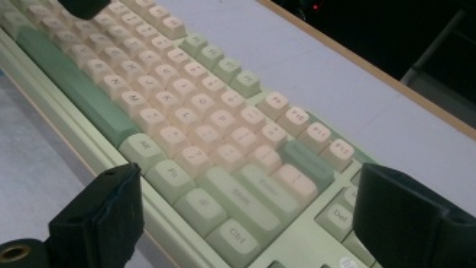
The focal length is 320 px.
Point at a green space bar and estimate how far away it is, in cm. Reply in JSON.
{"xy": [99, 109], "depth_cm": 18.1}
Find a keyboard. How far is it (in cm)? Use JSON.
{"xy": [146, 97], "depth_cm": 20.4}
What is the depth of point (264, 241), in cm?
15.6
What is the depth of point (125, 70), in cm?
21.1
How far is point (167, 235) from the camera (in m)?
0.153
